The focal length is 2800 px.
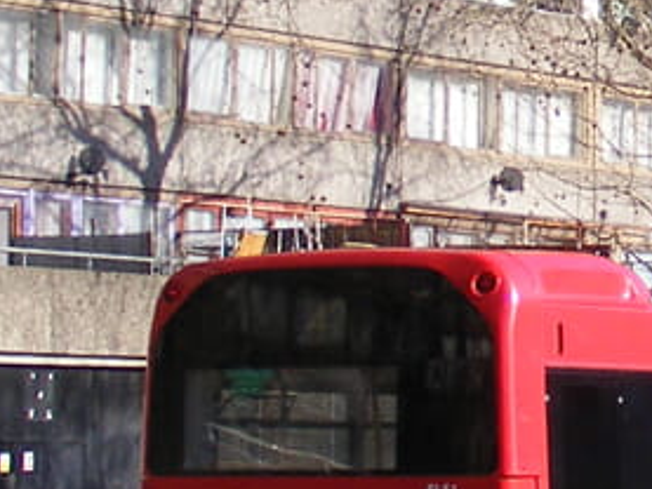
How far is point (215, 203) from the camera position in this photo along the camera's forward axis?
39937 mm

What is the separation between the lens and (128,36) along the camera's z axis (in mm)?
39712

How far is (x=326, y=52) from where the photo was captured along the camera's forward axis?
41753mm

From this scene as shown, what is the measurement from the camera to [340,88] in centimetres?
4198

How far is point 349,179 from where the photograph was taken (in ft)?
138

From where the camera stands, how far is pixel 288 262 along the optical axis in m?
14.2

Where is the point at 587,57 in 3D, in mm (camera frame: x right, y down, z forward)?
(2962, -2146, 32149)

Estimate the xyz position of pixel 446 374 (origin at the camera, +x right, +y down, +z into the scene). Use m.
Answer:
(0.57, 0.63, 13.57)

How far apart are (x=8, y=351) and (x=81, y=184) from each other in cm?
953

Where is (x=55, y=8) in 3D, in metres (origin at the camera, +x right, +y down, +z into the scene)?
(-3.57, -3.19, 38.82)

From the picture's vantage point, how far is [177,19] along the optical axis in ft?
131

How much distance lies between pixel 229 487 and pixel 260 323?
844 mm

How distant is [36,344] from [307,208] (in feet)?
37.4

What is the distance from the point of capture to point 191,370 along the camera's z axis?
1459 centimetres

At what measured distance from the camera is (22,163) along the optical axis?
1516 inches
